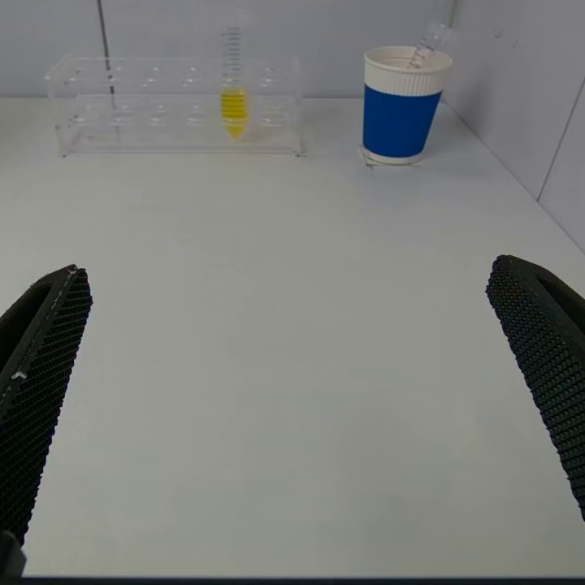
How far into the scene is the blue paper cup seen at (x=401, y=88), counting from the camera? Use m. 0.454 meters
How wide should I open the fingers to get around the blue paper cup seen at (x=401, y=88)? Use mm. 63 millimeters
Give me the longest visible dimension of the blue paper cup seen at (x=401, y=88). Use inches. 4.2 inches
